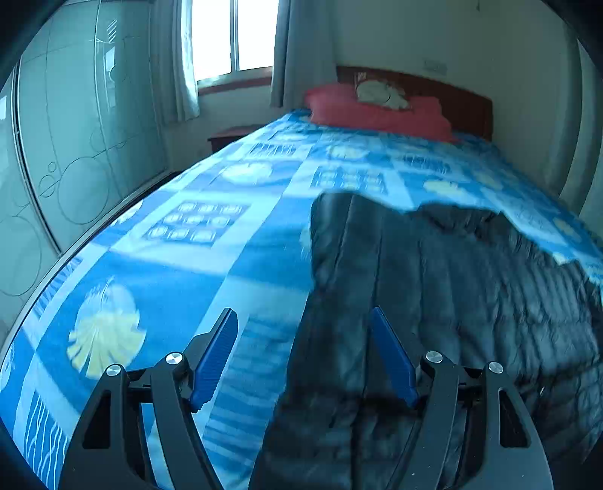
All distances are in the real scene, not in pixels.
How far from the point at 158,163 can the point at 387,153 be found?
212.1 centimetres

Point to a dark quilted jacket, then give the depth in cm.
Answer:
[452,286], 21.3 cm

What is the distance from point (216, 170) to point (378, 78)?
46.09 inches

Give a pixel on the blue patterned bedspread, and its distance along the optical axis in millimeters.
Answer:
(158, 286), 236 millimeters

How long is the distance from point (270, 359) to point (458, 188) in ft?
1.870

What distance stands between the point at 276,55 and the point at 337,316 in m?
1.678

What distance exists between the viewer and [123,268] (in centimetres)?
25.5

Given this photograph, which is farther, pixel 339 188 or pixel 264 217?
pixel 339 188

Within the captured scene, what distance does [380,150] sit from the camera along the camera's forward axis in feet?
2.285

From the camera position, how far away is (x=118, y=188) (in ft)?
4.647

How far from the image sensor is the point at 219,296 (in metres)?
0.229

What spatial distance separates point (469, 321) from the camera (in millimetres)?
179

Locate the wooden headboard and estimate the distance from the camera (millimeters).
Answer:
[463, 101], 1057 millimeters

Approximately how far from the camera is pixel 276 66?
117.5cm

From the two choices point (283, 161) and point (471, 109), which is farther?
point (471, 109)

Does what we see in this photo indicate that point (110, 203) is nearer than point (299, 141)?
No

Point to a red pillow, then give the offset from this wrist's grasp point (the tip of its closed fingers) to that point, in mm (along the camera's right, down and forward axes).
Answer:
[377, 111], offset (378, -774, 877)

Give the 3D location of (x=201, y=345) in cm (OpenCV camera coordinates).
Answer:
(-4.1, 3.7, 8.0)

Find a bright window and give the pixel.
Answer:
(234, 34)

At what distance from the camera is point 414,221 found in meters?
0.302

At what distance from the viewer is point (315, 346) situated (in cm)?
16.3

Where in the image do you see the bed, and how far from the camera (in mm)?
(211, 264), 268 mm

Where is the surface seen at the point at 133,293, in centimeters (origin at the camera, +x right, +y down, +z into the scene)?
(-21.1, 5.0, 22.3)
